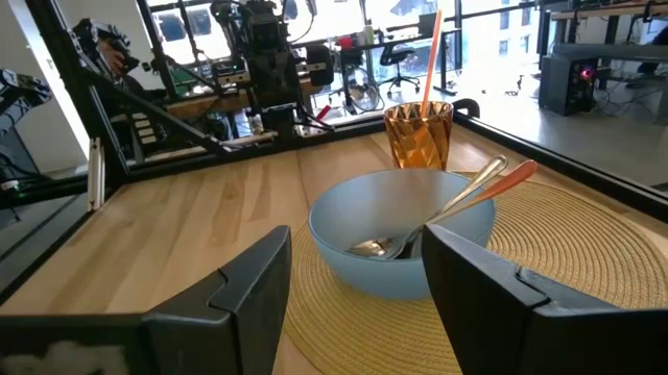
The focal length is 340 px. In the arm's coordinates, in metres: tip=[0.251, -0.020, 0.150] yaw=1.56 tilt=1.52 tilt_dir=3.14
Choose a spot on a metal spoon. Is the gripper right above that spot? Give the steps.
Metal spoon: at (379, 248)
Where the gripper would land: below the image
Offset right in the image ~ 0.010 m
Offset up in the image ~ 0.212 m
Image right, in the arm's axes = (cos(yaw), sin(yaw)) = (cos(1.56), sin(1.56)) = (0.011, 1.000)
Image up, in the arm's axes = (-sin(yaw), cos(yaw)) = (-1.000, 0.011)
Move = offset right * image right + offset up * image up = 0.010 * (0.011, 1.000) + 0.212 * (-1.000, 0.011) = (-0.212, 0.012) m
Target = tip + move = (0.251, -0.020) + (-0.212, 0.012) = (0.039, -0.008) m
Length of the move = sqrt((-0.212)**2 + 0.012**2) = 0.212 m
Lined up (within 0.02 m)? 0.212 >= 0.02, so no
